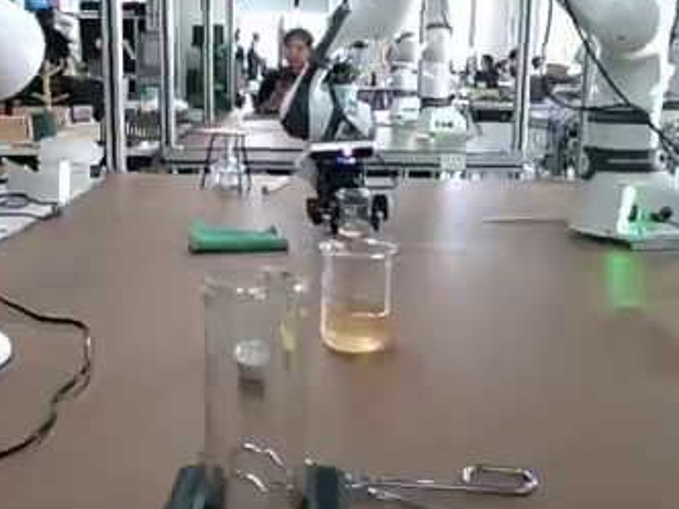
3 feet: is pixel x=46, y=221 farther than that from the camera? (yes/no)
Answer:
Yes
Which is closer to where the photo was taken from, pixel x=39, y=195 or pixel x=663, y=170? Reply in plain English.
Answer:
Pixel x=663, y=170 sits closer.
Which one is more in the foreground, pixel x=133, y=340 or pixel x=365, y=485? Reply in plain English.
Answer:
Pixel x=365, y=485 is in front.
